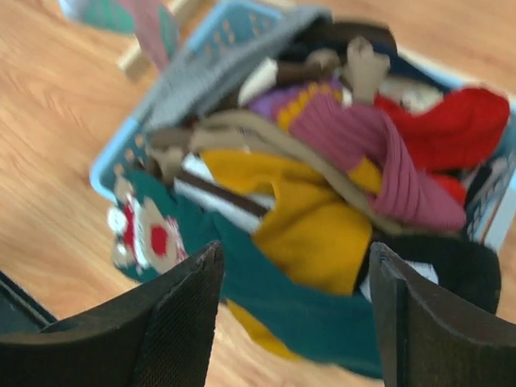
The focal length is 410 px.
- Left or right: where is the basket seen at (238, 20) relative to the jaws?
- Should be left.
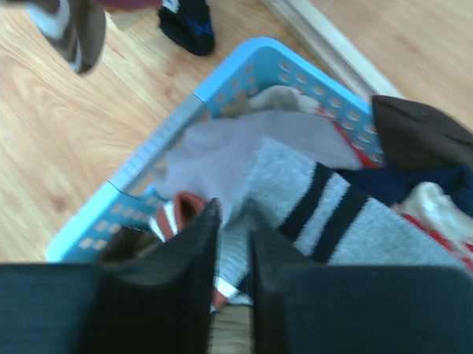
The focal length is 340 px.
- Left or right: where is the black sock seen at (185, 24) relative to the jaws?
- Should be left.
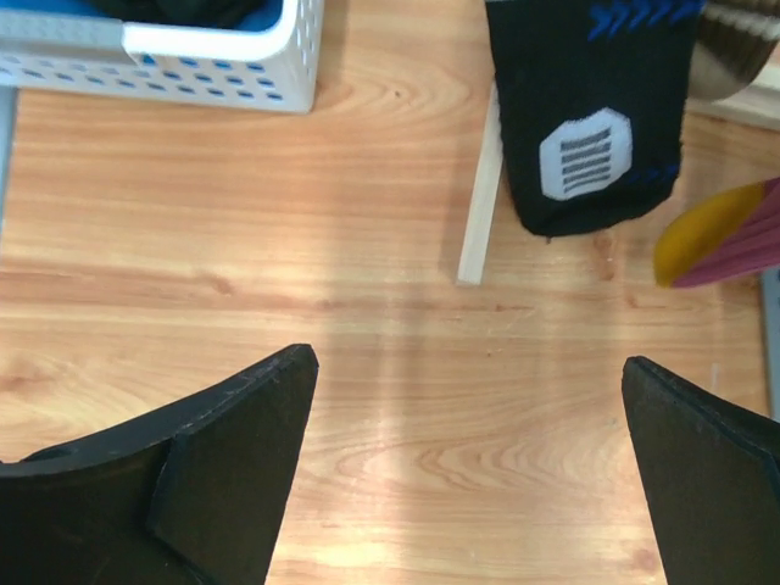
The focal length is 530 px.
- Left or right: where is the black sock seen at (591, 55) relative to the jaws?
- Should be right.
